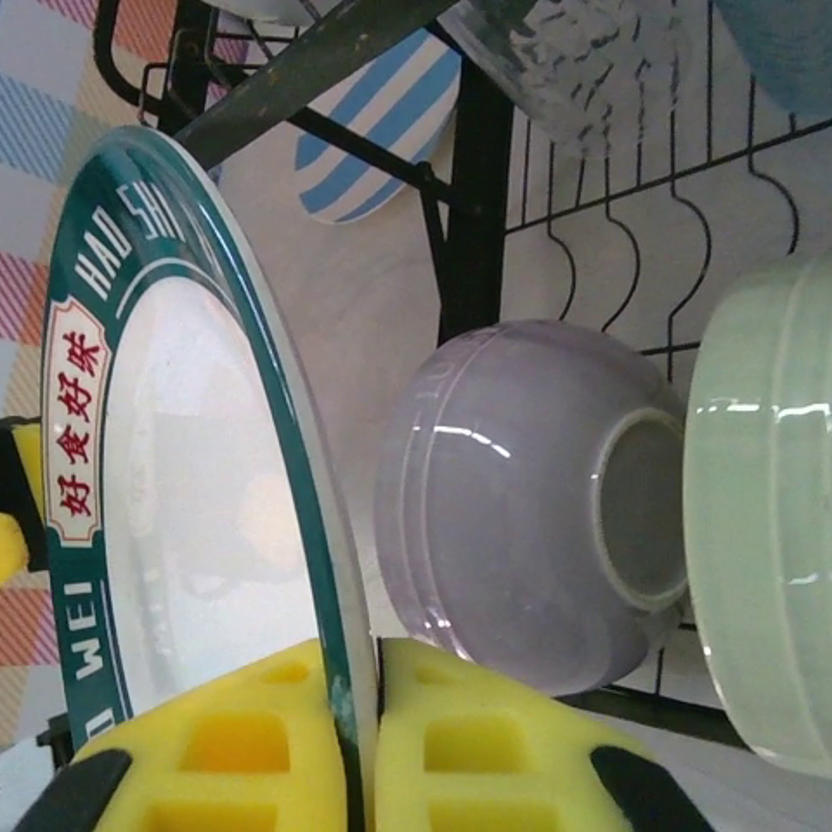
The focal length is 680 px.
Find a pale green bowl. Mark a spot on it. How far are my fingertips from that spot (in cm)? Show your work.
Where the fingertips would meet: pixel (358, 675), depth ~ 9.3 cm
Pale green bowl: pixel (796, 463), depth ~ 15.6 cm
Ahead = object depth - fingertip depth = 15.6 - 9.3 = 6.3 cm
Right of the fingertips ~ 10.3 cm
Down from the fingertips ~ -2.5 cm
Straight-line distance = sqrt(ahead**2 + right**2 + down**2) = sqrt(6.3**2 + 10.3**2 + (-2.5)**2) = 12.3 cm
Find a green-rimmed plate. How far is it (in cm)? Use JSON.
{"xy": [203, 550], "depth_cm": 18.2}
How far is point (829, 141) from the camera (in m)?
0.289
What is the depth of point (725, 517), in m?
0.161
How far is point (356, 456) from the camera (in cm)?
51.8
